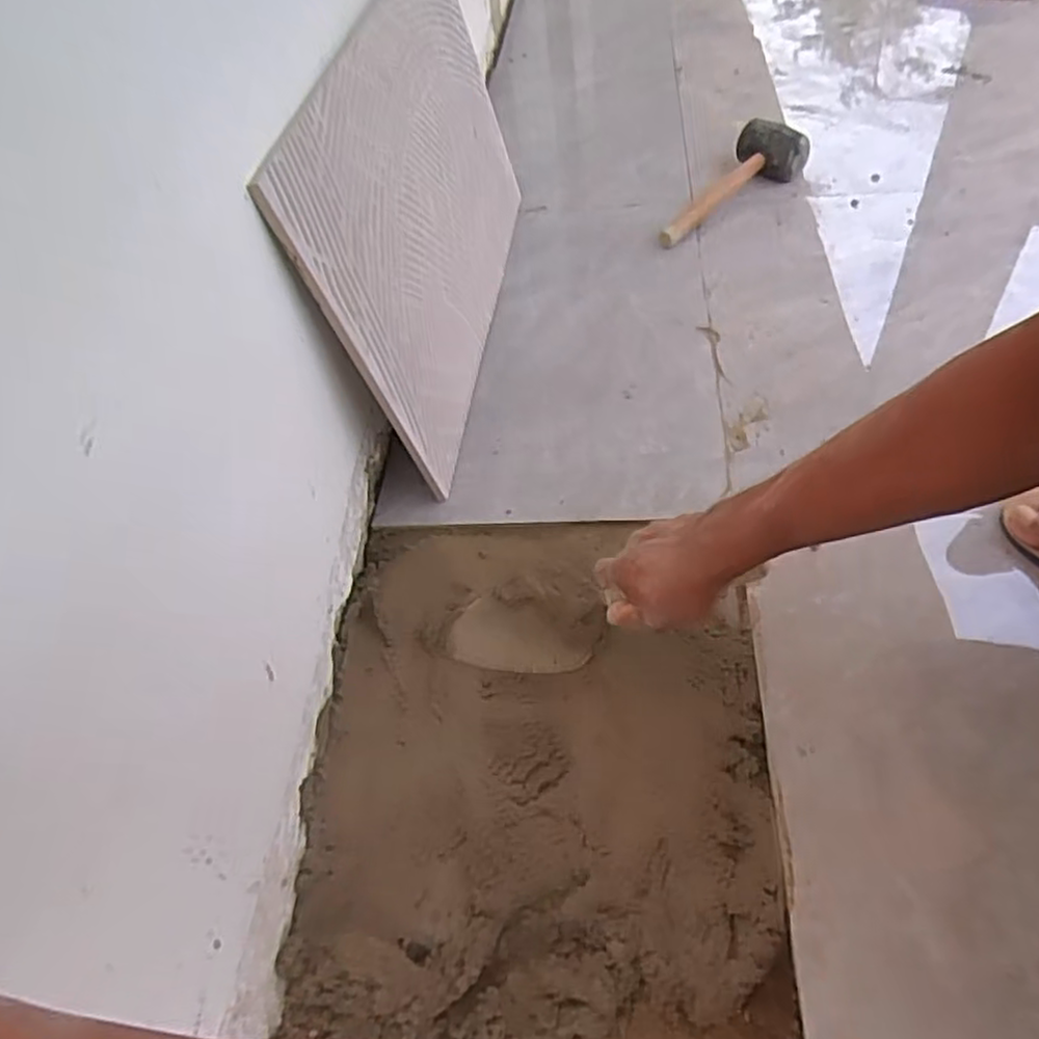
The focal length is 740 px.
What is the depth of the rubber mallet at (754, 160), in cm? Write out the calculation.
Edges: (771, 120), (670, 248)
Real span ≈ 23.7 cm
Span in the image = √((771 − 670)² + (248 − 120)²) = 163 px
Distance = focal length × real span / span in the image = 740 × 23.7 / 163 = 107.6 cm
